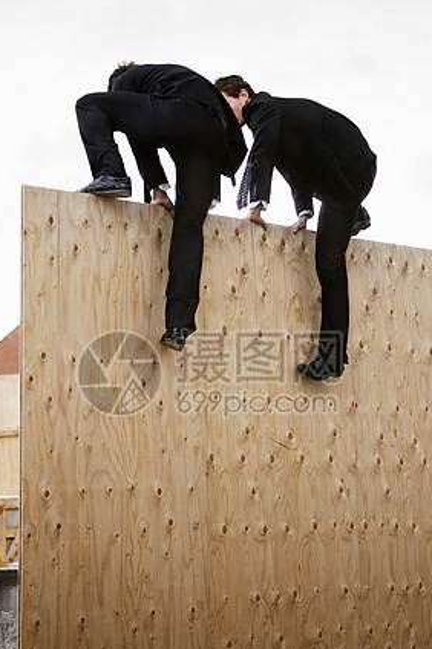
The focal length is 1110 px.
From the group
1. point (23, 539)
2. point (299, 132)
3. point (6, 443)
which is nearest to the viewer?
point (23, 539)

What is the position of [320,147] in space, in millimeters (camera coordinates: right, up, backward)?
(680, 1146, -7284)

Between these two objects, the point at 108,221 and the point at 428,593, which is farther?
the point at 428,593

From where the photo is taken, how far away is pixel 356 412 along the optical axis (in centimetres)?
744

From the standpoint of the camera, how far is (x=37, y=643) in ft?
18.9

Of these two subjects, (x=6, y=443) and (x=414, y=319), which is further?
(x=6, y=443)

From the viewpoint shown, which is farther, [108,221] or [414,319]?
[414,319]

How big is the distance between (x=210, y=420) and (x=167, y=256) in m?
1.01

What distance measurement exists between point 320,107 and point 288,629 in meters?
3.36

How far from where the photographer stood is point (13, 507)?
20442 millimetres

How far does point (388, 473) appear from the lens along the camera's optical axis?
7.54 metres

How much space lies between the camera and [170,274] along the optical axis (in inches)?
254

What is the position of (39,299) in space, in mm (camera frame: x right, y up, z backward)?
(-961, 137, -6053)

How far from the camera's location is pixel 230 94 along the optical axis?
726 centimetres

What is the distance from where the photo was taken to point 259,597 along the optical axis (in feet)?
21.9

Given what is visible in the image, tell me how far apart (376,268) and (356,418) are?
42.7 inches

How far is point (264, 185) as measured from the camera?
23.0 ft

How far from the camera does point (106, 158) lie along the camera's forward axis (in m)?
6.39

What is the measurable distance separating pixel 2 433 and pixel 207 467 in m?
16.9

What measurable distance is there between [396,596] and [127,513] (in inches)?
87.1

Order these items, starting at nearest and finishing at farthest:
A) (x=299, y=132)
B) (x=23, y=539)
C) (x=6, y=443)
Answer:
(x=23, y=539) → (x=299, y=132) → (x=6, y=443)

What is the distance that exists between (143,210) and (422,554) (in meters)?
3.09

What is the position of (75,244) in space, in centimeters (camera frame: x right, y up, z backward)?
(-79, 45, -626)
